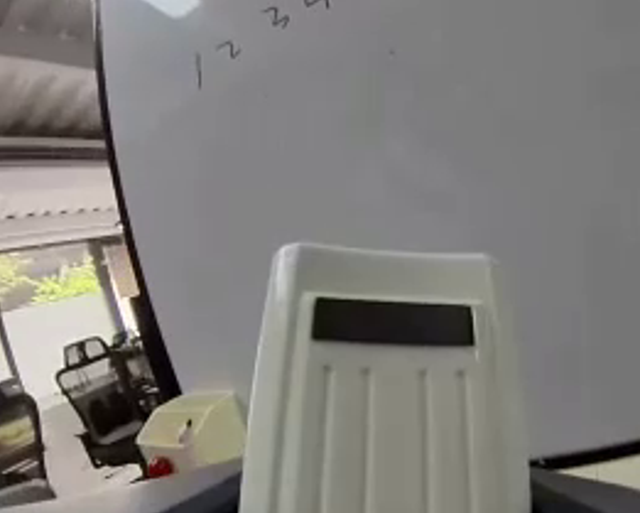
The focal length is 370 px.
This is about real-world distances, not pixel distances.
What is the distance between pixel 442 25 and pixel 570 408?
1.307 ft

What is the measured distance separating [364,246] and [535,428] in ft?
0.84

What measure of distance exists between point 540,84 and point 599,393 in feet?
0.98

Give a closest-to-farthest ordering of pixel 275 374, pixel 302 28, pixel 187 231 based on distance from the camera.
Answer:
pixel 275 374 → pixel 302 28 → pixel 187 231

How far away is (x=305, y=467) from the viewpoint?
70 millimetres

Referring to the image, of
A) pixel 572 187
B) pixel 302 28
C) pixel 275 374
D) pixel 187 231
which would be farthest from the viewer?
pixel 187 231

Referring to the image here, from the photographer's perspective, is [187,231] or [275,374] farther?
[187,231]

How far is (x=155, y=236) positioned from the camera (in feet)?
1.70

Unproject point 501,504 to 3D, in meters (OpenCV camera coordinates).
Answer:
(0.037, 0.054, 0.063)

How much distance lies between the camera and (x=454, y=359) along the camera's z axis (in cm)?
7.6

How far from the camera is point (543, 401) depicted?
304 millimetres

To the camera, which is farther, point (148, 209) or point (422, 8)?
point (148, 209)

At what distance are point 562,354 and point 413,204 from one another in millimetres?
204

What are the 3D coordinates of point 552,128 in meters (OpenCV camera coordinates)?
(0.201, -0.116, 0.276)

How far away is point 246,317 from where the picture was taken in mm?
449

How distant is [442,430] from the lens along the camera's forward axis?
0.233 ft

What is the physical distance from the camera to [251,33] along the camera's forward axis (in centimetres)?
41.5

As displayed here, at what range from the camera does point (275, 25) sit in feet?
1.31

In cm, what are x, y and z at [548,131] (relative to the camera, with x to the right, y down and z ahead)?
(19.7, -11.4, 27.8)

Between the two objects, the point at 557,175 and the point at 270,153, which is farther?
the point at 270,153

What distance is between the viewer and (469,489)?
66 millimetres

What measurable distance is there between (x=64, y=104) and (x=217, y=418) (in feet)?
11.00

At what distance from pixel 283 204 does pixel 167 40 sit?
318mm
